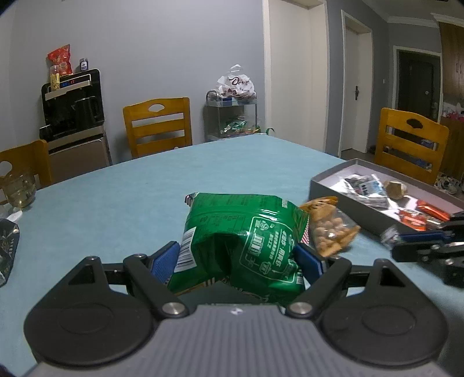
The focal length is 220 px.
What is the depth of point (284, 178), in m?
0.456
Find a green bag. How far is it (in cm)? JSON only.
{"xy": [243, 240], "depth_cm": 11.3}
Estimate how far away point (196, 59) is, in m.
1.330
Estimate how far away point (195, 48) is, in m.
1.286
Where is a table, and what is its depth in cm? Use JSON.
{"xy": [130, 203], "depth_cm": 38.3}
